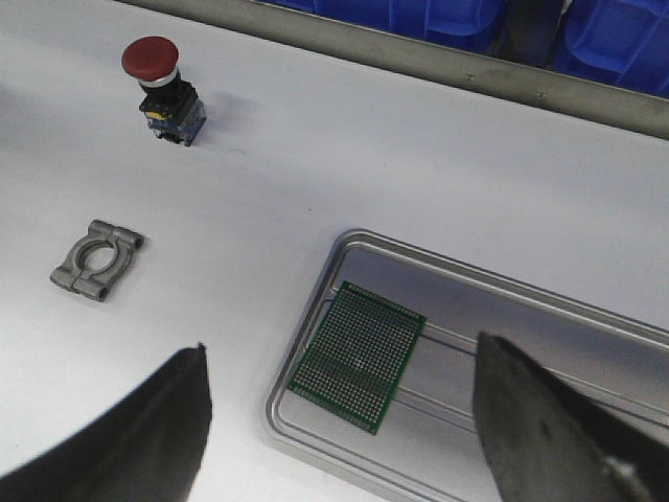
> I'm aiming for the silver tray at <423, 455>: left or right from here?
Right.
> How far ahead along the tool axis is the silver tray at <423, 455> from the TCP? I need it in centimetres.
13.5 cm more.
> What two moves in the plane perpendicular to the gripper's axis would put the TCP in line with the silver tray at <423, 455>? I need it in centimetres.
You'd move 4.8 cm right and 14.7 cm down.
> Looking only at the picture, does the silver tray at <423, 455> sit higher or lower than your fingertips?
The silver tray at <423, 455> is lower in the picture.
